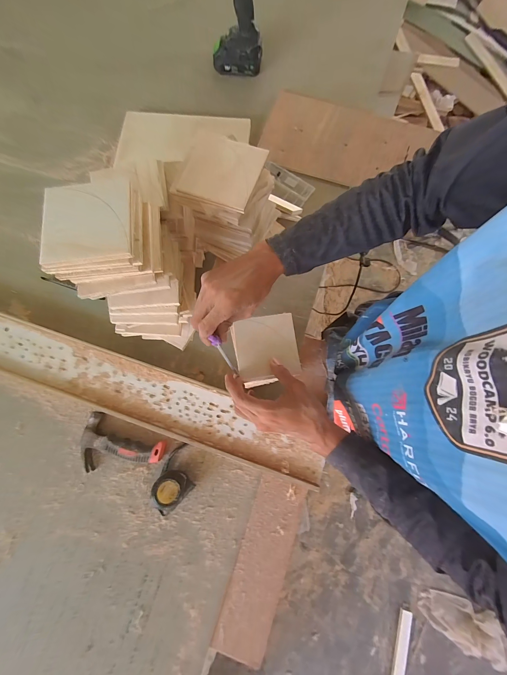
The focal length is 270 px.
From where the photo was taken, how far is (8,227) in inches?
24.57

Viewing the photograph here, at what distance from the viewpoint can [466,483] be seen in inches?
9.16

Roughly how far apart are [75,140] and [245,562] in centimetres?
101.6

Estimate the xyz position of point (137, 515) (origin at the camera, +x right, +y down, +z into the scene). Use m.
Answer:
(-0.212, 0.326, 0.491)

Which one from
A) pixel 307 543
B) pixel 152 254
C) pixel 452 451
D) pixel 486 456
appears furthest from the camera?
pixel 307 543

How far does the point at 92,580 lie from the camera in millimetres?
466

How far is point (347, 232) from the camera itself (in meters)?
0.352

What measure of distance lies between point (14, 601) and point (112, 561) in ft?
0.558

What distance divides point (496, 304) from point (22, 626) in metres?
0.822

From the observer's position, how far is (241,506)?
49.3cm

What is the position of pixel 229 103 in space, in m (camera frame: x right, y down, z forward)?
(-0.062, -0.601, 0.689)

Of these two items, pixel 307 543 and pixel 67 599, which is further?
pixel 307 543

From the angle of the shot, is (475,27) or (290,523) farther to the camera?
(475,27)

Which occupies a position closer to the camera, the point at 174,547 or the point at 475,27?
the point at 174,547

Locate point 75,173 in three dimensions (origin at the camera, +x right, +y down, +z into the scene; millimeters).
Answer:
(-438, -404, 659)

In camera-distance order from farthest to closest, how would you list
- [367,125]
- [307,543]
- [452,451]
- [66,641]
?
1. [307,543]
2. [367,125]
3. [66,641]
4. [452,451]

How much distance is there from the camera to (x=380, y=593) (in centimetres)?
111.1

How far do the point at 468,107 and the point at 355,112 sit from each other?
117.7 cm

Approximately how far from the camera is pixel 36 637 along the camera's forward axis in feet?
1.468

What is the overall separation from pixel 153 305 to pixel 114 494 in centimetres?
37.3

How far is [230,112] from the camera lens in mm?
696

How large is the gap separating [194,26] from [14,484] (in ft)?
4.307

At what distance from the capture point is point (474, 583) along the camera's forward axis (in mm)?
277
